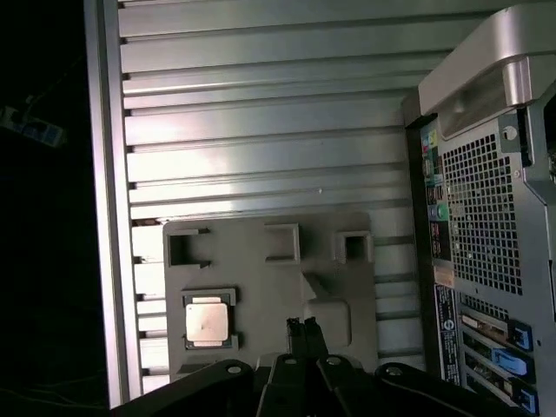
(1) Range to the cpu? Give it in cm. Don't guess: give "not visible" if it isn't shown.
Solution: Depth: 34.4 centimetres.
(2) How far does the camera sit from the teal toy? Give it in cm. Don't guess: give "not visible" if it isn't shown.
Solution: not visible
(3) Could you estimate how far pixel (x=433, y=321) is from the camera? Give it in cm.
Solution: It's 34.6 centimetres away.
(4) Checking: how far is pixel (x=325, y=131) from my camera right now? Give it in cm.
Solution: Estimated at 36.7 centimetres.
